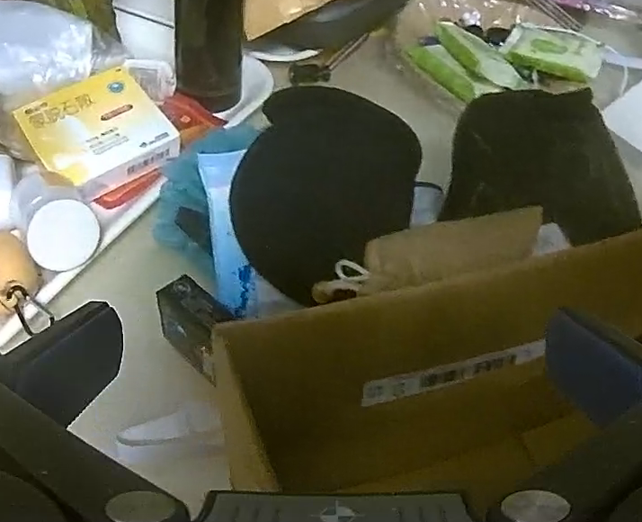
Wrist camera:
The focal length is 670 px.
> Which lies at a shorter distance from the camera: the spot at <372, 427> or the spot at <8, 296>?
the spot at <372, 427>
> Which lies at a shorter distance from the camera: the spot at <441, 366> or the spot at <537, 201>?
the spot at <441, 366>
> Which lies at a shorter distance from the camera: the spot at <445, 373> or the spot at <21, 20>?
the spot at <445, 373>
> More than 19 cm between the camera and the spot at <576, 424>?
yes
